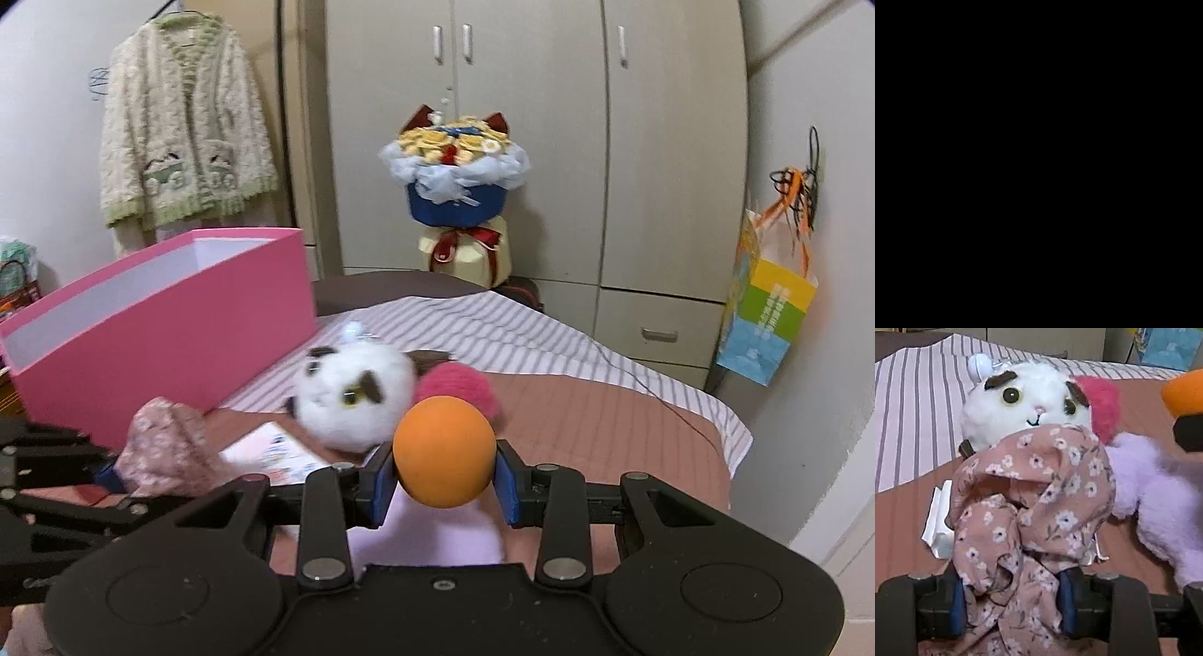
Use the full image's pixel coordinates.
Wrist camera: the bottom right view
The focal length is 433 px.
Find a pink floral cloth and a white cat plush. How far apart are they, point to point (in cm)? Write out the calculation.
Pink floral cloth: pixel (1034, 499), depth ≈ 12.4 cm
White cat plush: pixel (1025, 401), depth ≈ 22.5 cm
Gap in the image plane ≈ 4.1 cm
Depth gap = 22.5 − 12.4 = 10.1 cm
Straight-line distance = √(gap in the image plane² + depth gap²) = √(4.1² + 10.1²) = 10.9 cm
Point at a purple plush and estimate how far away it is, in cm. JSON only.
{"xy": [1184, 504], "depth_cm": 20.2}
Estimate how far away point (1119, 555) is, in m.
0.22
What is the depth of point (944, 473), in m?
0.27
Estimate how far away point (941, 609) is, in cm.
9.8
